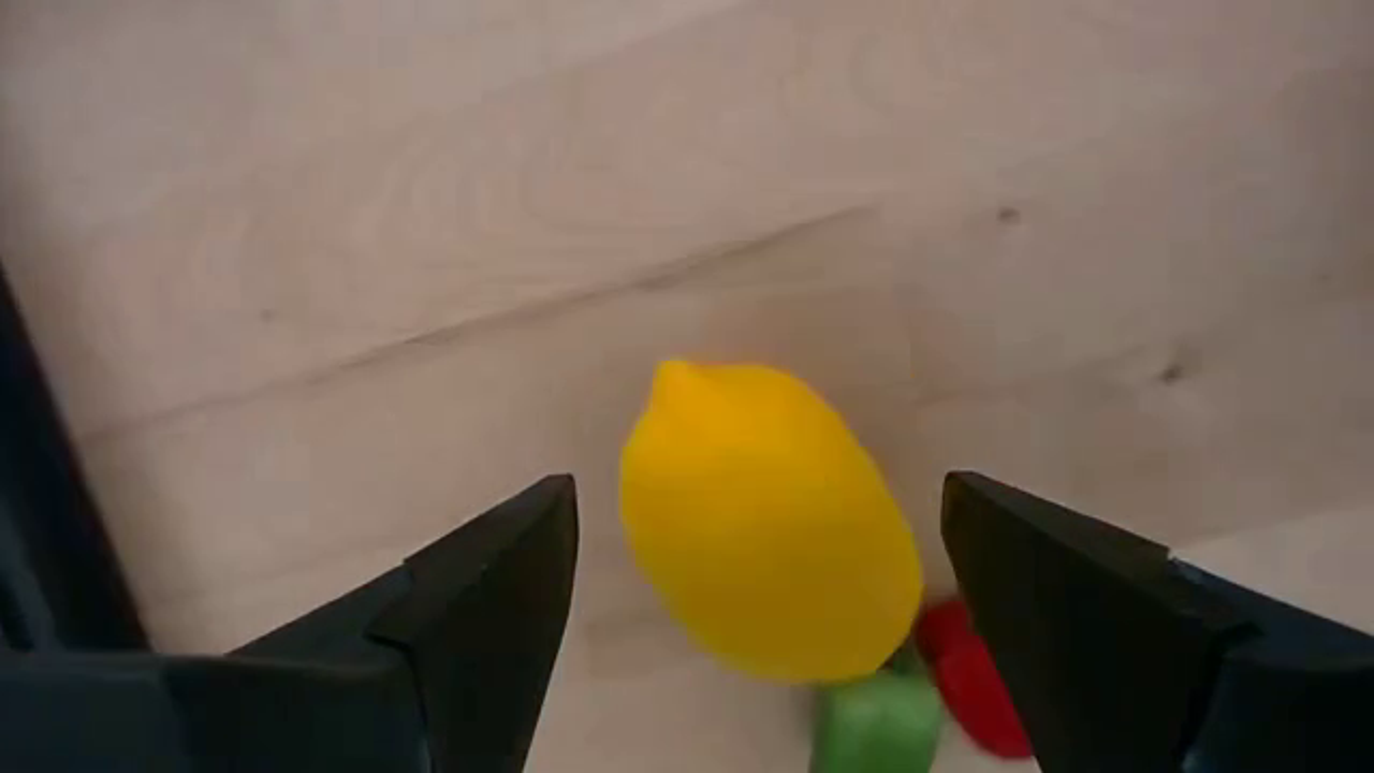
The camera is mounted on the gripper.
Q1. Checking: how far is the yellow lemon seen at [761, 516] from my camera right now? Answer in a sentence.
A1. The scene depth at the yellow lemon seen at [761, 516] is 11.8 centimetres.

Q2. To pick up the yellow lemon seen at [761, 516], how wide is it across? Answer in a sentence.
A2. The physical width of the yellow lemon seen at [761, 516] comes out to 4.4 centimetres.

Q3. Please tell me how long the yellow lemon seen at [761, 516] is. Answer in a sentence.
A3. A ruler laid along the yellow lemon seen at [761, 516] would read about 6.8 centimetres.

